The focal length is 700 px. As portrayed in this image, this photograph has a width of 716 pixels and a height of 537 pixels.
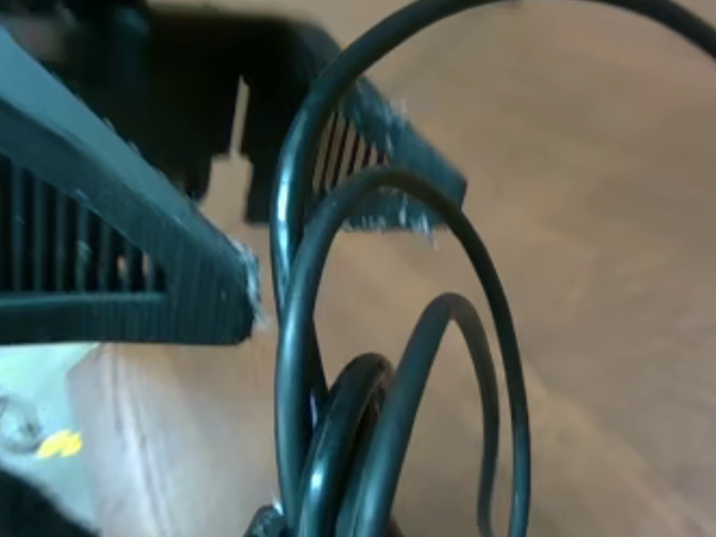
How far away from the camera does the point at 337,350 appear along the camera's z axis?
28.18 inches

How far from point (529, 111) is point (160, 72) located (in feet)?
2.30

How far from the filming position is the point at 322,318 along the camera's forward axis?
0.76 metres

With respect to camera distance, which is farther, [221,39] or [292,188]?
[221,39]

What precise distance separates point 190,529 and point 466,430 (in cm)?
28.4

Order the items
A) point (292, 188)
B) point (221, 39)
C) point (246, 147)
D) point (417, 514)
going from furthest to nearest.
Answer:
point (417, 514) > point (246, 147) > point (221, 39) > point (292, 188)

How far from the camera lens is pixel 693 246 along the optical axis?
587 millimetres

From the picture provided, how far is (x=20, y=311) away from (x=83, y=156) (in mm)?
34

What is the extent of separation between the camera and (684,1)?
0.72m

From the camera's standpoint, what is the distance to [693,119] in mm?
684

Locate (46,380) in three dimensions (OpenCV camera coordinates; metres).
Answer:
(-1.198, 0.431, 2.652)

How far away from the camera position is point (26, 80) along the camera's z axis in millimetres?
117

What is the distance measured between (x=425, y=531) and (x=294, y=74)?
1.390 ft

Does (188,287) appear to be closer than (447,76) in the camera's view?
Yes

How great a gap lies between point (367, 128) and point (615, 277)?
0.47 metres

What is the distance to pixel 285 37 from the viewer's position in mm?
208

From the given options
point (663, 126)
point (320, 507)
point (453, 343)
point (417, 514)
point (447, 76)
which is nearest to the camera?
point (320, 507)

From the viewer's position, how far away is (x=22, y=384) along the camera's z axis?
107.41 inches

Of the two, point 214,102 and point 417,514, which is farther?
point 417,514

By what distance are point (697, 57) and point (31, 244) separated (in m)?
0.77

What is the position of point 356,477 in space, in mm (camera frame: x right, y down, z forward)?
(0, 25, 82)

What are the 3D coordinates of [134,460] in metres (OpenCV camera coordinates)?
(-0.246, 0.212, 0.761)

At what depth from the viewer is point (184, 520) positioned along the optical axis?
0.67m
